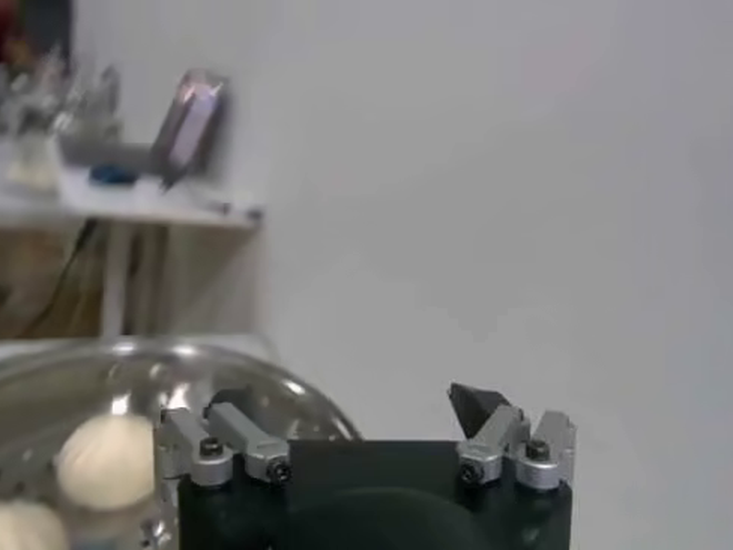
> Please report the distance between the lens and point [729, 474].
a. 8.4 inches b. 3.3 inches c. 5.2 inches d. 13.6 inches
d. 13.6 inches
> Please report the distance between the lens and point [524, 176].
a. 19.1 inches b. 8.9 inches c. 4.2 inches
a. 19.1 inches
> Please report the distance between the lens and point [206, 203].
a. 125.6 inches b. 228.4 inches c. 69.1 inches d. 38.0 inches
d. 38.0 inches
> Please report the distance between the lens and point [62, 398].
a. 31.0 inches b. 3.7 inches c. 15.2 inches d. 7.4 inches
c. 15.2 inches
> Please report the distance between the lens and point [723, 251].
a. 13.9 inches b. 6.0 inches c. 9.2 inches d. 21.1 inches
a. 13.9 inches
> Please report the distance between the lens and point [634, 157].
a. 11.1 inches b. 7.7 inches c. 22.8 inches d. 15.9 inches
d. 15.9 inches
